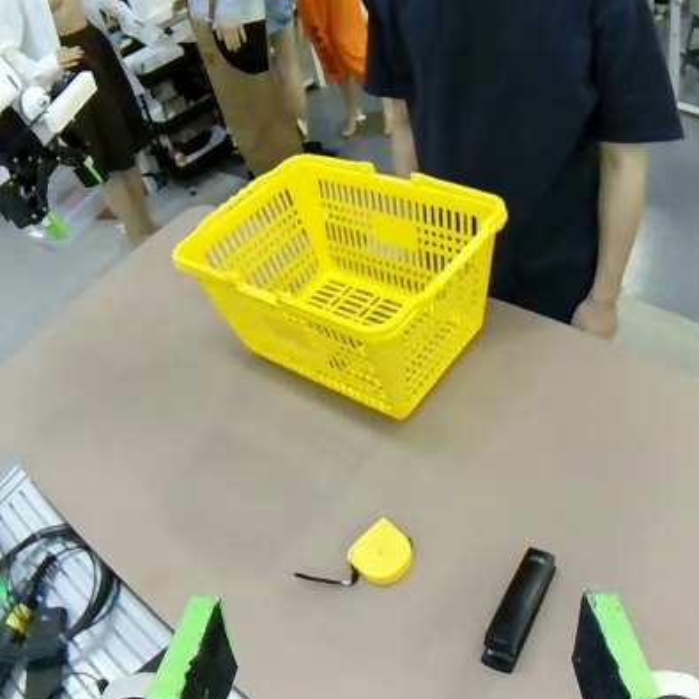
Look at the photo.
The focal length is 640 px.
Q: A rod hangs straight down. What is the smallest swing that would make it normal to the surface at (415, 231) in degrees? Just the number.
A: 82
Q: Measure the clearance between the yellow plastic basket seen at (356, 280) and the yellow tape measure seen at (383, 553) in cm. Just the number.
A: 12
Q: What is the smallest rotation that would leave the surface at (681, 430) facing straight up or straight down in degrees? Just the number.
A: 0
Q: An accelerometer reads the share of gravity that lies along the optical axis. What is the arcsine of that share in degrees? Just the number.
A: 44
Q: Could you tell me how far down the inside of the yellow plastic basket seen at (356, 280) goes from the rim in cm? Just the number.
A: 19
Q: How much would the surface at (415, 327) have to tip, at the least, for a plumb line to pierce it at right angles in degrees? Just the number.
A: 75
